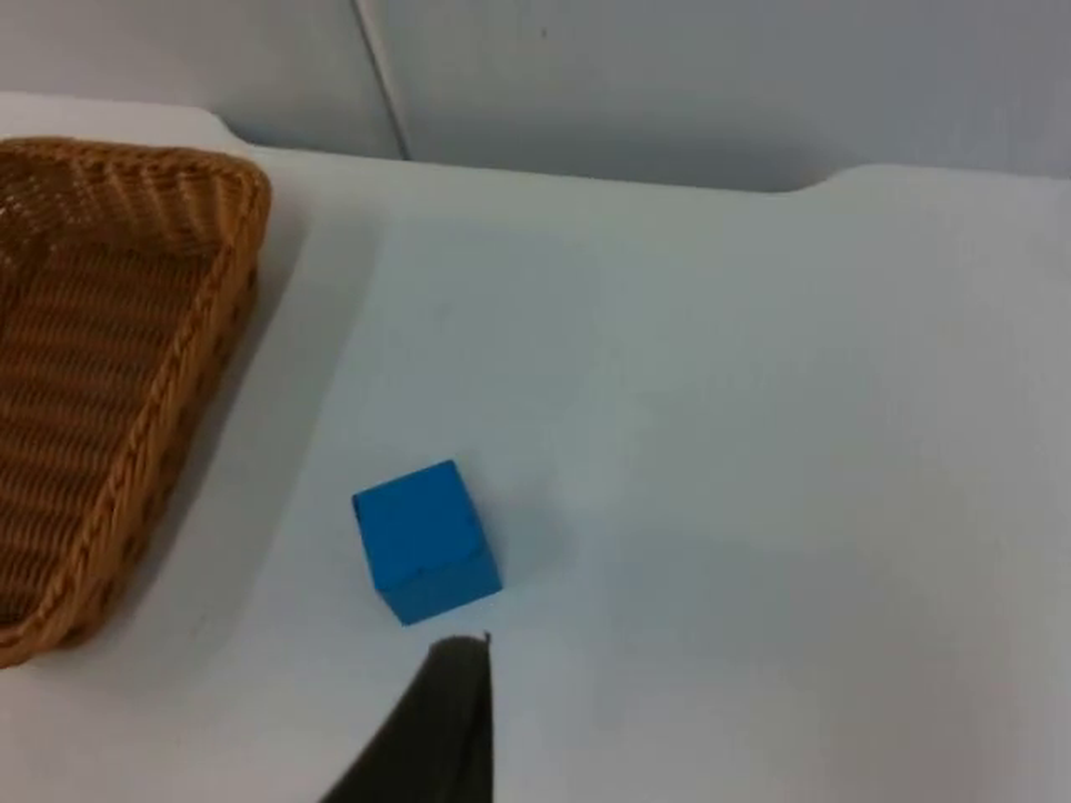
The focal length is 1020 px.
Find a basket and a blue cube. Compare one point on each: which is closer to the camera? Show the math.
Basket: pixel (128, 243), depth ≈ 61.0 cm
Blue cube: pixel (422, 534), depth ≈ 44.6 cm
Depths: 44.6 < 61.0
Closer to the camera: blue cube
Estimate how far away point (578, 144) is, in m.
0.626
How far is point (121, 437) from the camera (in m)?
0.543
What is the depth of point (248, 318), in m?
0.576
